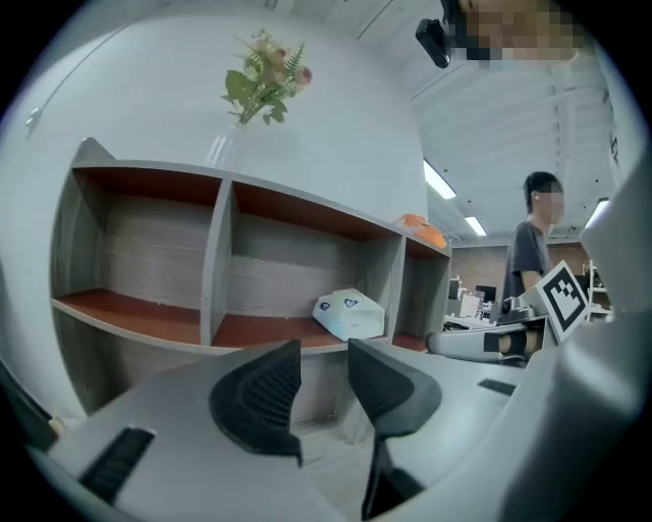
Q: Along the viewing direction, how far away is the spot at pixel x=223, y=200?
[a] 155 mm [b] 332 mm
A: a
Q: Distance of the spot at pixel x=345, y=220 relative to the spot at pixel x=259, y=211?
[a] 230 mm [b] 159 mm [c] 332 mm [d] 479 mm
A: b
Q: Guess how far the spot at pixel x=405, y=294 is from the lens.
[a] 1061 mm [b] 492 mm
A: b
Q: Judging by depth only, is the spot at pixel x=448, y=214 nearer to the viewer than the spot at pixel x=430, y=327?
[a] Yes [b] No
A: b
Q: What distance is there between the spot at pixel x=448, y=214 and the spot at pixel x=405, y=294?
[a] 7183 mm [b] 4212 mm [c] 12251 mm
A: b
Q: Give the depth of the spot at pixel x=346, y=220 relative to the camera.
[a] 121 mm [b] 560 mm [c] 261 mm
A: c
